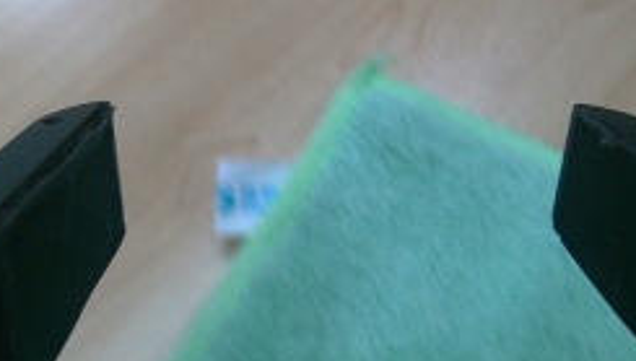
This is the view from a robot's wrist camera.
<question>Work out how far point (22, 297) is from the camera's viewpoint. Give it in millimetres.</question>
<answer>Roughly 70 millimetres.</answer>
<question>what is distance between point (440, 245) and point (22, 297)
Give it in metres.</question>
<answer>Roughly 0.115 metres.</answer>
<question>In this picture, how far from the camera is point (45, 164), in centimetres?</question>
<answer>Approximately 7.8 centimetres.</answer>
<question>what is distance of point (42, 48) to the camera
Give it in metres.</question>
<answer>Point (42, 48) sits about 0.188 metres away.</answer>
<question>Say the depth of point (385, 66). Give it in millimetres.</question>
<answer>185 millimetres from the camera.</answer>
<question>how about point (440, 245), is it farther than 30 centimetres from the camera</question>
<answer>No.</answer>
